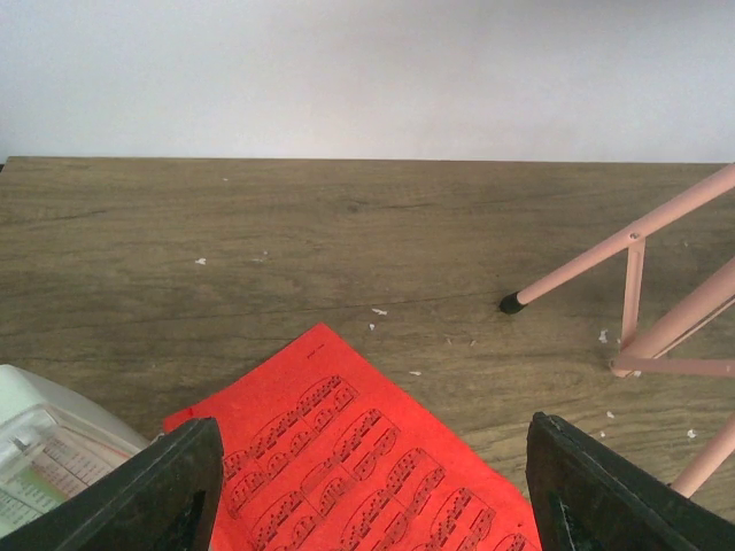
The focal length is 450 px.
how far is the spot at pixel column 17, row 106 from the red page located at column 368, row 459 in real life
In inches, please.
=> 19.6 in
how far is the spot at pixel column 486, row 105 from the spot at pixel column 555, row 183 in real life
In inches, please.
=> 6.0 in
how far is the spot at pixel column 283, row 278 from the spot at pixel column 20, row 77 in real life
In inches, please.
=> 12.9 in
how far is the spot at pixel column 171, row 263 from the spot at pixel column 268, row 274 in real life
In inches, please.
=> 3.7 in
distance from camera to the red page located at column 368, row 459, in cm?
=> 35.1 cm
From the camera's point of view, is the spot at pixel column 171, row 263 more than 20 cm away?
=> yep
